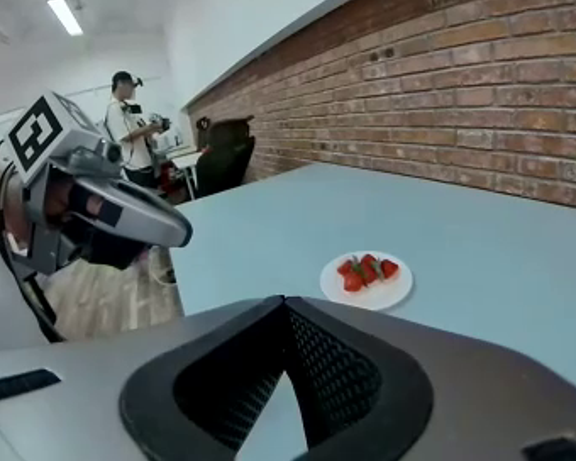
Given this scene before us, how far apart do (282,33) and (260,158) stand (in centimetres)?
107.1

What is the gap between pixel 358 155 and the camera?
1044 millimetres

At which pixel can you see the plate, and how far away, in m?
(366, 280), 0.416 m

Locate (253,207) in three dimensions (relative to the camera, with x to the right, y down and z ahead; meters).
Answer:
(-0.120, -0.077, 0.881)

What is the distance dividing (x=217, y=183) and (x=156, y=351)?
4.608 feet

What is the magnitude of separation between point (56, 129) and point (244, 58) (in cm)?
157.8

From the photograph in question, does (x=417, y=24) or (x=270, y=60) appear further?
(x=270, y=60)

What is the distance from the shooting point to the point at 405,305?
37.6 cm

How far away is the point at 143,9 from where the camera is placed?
2.66m

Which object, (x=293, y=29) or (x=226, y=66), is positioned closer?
(x=293, y=29)

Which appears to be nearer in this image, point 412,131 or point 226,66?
point 412,131

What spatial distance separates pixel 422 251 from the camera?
18.94 inches

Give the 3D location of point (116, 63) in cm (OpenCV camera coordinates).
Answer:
(-301.0, -271.0, 327.1)

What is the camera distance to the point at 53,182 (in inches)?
6.23

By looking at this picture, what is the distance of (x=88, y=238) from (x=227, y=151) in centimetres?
119.4

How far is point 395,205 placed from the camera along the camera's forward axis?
68.3cm

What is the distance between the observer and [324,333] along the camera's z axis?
3.60 inches

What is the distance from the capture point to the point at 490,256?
0.41 metres
